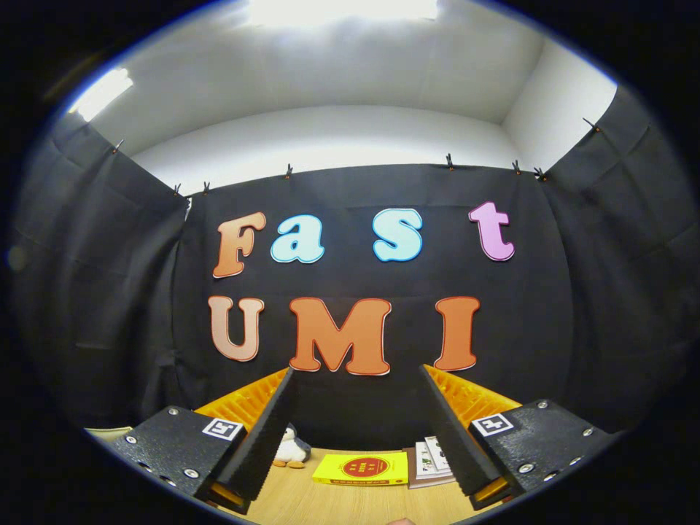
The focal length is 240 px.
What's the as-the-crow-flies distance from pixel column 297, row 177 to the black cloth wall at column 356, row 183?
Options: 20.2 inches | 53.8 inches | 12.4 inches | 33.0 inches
12.4 inches
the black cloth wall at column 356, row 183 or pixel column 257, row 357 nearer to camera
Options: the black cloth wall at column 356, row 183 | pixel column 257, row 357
pixel column 257, row 357
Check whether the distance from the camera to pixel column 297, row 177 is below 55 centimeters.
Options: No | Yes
No
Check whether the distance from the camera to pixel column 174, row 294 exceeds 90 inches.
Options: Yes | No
No
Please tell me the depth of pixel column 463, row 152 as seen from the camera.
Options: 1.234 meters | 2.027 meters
1.234 meters
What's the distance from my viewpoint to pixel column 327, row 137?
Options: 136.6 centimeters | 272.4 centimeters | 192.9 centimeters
136.6 centimeters
